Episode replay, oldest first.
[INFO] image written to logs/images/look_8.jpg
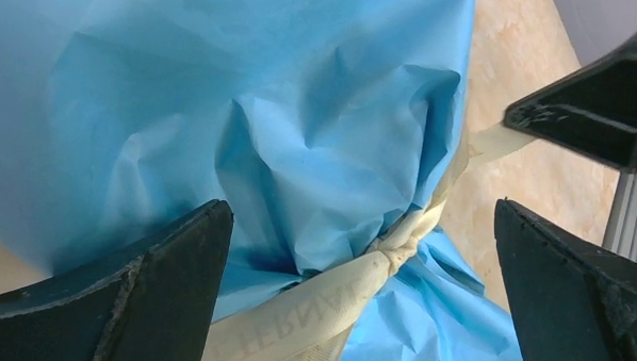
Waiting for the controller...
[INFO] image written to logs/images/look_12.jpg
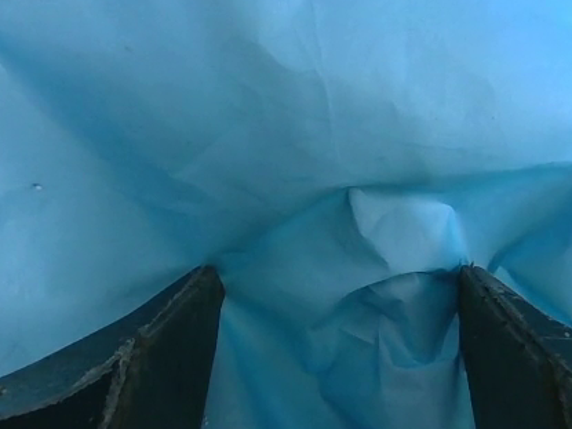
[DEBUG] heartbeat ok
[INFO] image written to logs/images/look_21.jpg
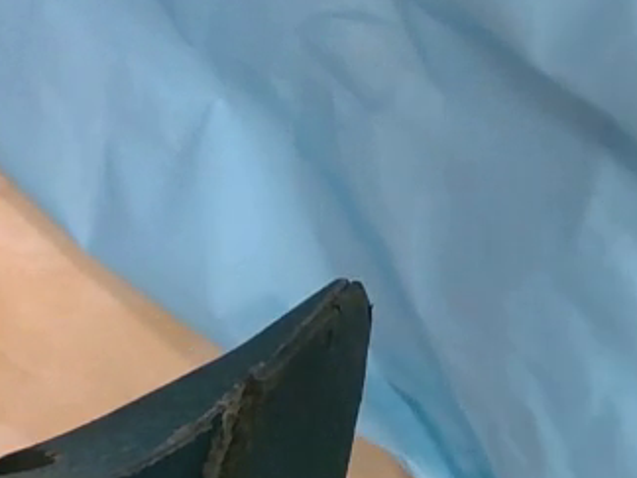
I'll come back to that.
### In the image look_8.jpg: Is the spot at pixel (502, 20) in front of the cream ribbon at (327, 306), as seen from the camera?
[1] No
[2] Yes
[1] No

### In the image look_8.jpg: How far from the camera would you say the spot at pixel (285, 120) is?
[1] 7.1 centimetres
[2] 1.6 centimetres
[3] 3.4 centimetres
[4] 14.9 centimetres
[4] 14.9 centimetres

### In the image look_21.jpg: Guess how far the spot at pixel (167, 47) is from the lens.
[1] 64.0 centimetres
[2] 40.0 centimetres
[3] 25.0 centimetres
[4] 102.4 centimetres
[3] 25.0 centimetres

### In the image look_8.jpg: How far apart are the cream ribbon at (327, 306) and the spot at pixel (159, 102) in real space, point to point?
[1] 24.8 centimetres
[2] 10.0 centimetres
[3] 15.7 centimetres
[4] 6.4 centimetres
[2] 10.0 centimetres

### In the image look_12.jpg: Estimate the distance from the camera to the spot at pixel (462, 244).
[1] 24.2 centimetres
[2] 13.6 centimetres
[2] 13.6 centimetres

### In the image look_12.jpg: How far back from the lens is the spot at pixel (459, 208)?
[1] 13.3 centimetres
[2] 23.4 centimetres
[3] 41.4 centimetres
[1] 13.3 centimetres

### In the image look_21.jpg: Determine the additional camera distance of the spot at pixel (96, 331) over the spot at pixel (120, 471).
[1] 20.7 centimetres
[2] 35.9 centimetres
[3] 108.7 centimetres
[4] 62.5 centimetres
[1] 20.7 centimetres

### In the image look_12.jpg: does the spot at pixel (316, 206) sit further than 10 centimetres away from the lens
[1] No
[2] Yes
[2] Yes

